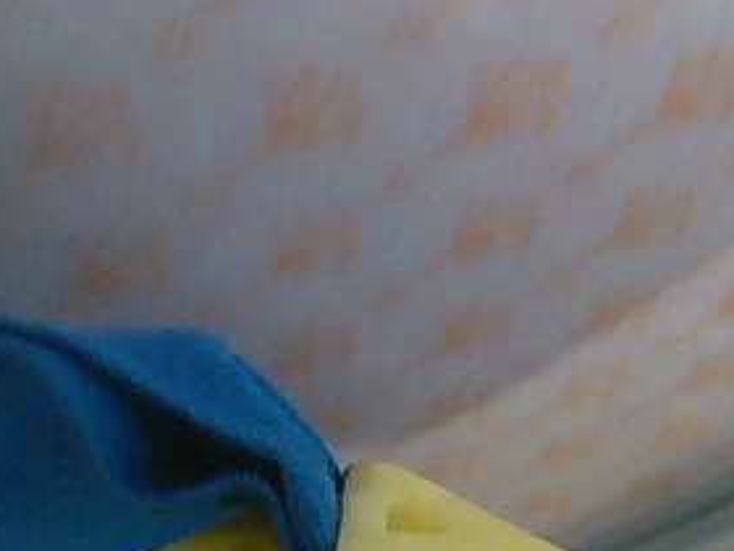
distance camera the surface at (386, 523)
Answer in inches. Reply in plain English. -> In camera coordinates, the surface at (386, 523) has a depth of 3.4 inches.
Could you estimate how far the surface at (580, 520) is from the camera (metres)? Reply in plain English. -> From the viewpoint of this photo, the surface at (580, 520) is 0.917 metres away.
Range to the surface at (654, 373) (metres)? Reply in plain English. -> The surface at (654, 373) appears at a camera distance of 0.714 metres.
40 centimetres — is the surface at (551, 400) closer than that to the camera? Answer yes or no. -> No
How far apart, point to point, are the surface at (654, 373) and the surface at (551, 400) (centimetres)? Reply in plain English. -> The surface at (551, 400) lies at a distance from the surface at (654, 373) of about 7.2 centimetres.
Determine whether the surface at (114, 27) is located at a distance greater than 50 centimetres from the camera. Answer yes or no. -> No
